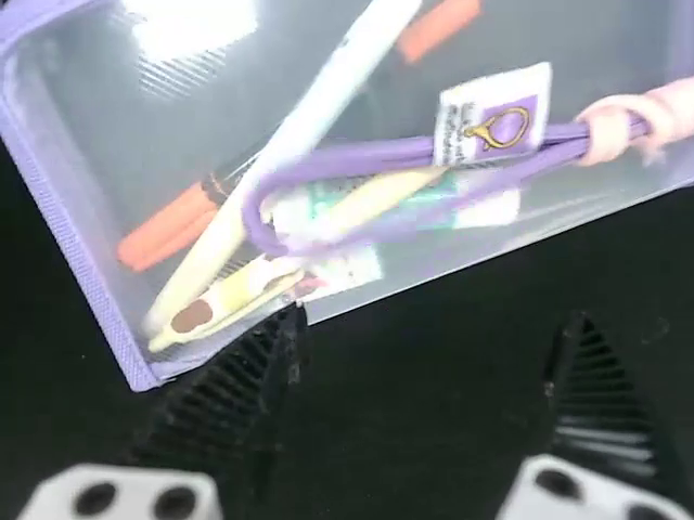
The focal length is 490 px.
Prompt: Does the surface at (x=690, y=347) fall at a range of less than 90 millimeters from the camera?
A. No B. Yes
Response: A.

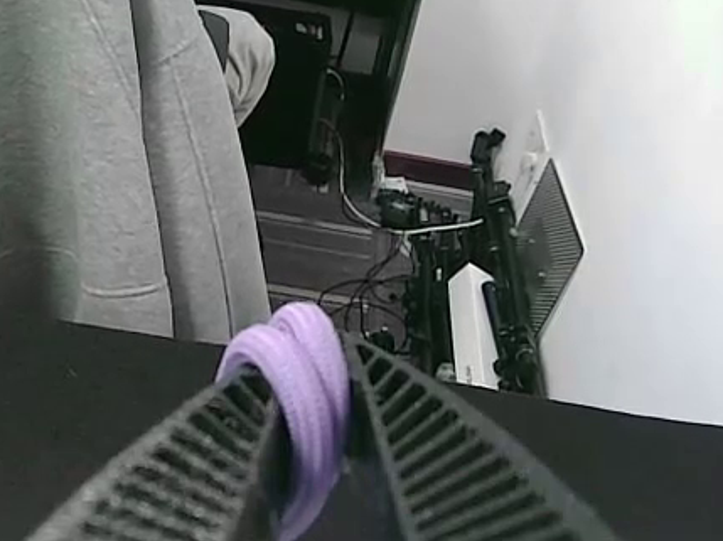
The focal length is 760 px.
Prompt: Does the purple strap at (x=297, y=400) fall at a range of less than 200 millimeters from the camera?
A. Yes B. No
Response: A.

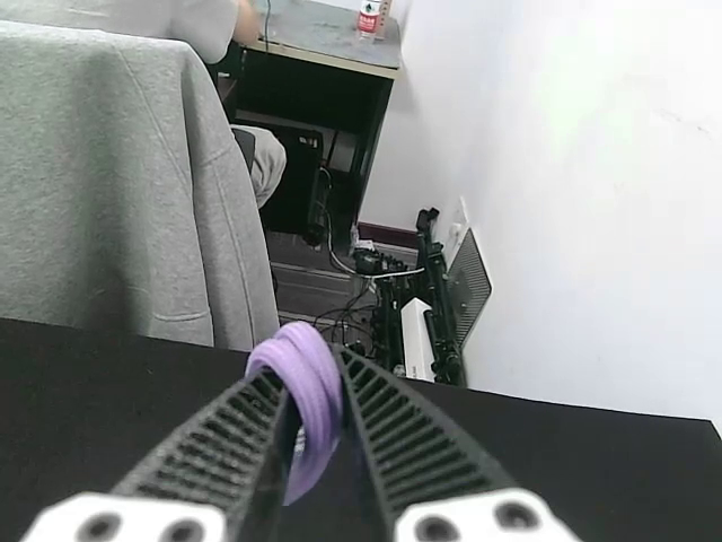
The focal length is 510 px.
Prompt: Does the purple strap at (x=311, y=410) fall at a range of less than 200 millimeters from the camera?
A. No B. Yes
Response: B.

